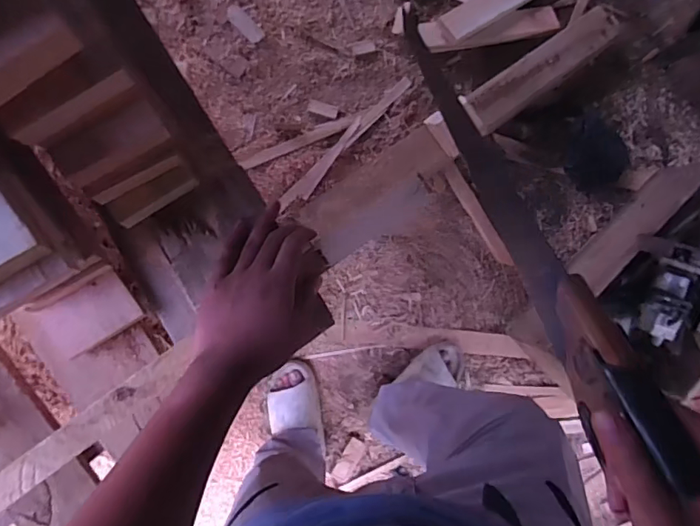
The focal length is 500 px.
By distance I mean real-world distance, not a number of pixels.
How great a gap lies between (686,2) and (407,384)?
1.304 m

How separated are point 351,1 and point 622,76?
0.817 metres

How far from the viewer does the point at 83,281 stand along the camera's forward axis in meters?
0.510

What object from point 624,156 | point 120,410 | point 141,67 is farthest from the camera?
point 624,156

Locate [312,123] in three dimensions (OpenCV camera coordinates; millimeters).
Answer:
(-95, -362, 1286)

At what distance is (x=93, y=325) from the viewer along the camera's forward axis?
51.4 centimetres

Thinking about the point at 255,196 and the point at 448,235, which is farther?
the point at 448,235

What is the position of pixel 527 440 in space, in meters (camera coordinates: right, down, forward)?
(0.247, 0.246, 0.695)

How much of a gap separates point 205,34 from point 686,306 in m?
1.282

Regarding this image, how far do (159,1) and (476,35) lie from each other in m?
0.813

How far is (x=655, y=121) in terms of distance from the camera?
1427 mm

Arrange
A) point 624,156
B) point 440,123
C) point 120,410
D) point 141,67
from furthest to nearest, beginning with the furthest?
point 624,156 → point 440,123 → point 141,67 → point 120,410

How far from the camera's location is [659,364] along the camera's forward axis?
112.3 centimetres

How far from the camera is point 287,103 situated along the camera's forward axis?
1285mm

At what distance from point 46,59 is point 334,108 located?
1066 millimetres

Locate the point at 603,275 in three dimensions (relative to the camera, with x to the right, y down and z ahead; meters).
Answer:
(0.564, 0.028, 1.085)

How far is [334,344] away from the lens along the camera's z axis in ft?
4.225

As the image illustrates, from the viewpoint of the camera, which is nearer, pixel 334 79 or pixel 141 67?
pixel 141 67

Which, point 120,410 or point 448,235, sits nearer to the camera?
point 120,410

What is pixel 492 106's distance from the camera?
4.214 ft

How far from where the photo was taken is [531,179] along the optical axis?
1.343 m

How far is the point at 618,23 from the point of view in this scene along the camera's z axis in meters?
1.405

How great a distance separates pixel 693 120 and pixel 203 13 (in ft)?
4.706
